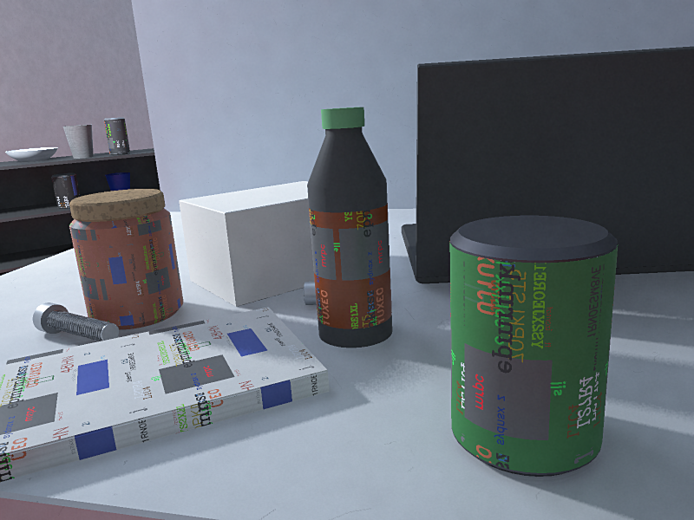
Between the spot at pixel (514,364) and the jar at (126,256), the distance is 325 mm.
In this photo, of the bottle at (350,235) and the can at (531,341), the one closer to the camera is the can.
The distance between the lens and the bolt at (72,323) is 437 mm.
From the camera's viewpoint, the farther of the spot at pixel (151,354) and the spot at pixel (519,145) is the spot at pixel (519,145).
Of the spot at pixel (514,364) and the jar at (126,256), nearest the camera position is the spot at pixel (514,364).
The camera sees the spot at pixel (191,119) at a depth of 939 mm.
The range from the camera to the spot at pixel (500,280) is 233 mm.
The difference in camera distance, the spot at pixel (359,97) minus the spot at pixel (244,388), is 541 mm.
